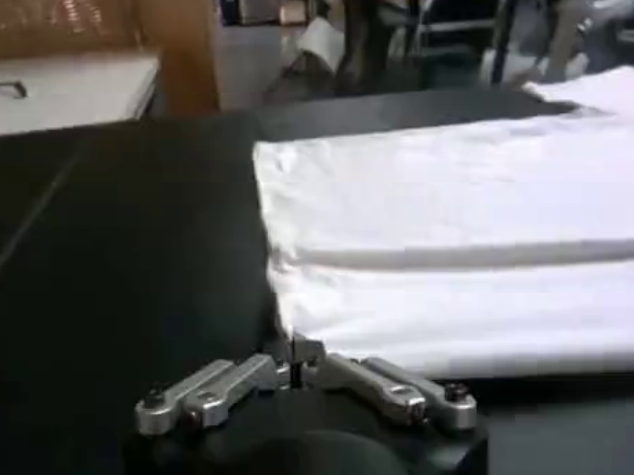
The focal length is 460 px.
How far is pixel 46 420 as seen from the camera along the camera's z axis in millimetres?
231

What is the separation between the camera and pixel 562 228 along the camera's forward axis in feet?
1.174

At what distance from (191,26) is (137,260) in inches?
33.89

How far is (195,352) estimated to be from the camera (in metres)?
0.271

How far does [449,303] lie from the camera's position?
0.295m

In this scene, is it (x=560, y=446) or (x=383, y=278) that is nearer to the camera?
(x=560, y=446)

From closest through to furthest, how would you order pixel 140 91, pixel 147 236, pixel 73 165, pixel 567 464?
pixel 567 464 < pixel 147 236 < pixel 73 165 < pixel 140 91

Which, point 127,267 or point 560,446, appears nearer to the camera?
point 560,446

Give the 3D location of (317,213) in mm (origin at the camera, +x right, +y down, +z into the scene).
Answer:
(-1, -20, 379)

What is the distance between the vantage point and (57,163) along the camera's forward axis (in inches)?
19.92

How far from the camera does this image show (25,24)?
1.132 m

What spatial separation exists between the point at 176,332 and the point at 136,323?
30 millimetres

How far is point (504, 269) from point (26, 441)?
0.312m

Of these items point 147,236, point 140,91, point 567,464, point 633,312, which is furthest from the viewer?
point 140,91

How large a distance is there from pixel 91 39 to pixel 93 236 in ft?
3.392

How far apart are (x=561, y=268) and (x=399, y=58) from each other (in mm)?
1485

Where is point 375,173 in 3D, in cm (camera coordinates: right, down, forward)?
(5.3, -6.0, 43.8)

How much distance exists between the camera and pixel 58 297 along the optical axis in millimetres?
315

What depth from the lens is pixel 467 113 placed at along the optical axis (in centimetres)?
57.2

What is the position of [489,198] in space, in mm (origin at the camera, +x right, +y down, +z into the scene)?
(143, -33, 397)

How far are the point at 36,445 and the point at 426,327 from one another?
220 mm

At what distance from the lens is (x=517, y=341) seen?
10.41 inches

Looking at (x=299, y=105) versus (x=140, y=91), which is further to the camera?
(x=140, y=91)
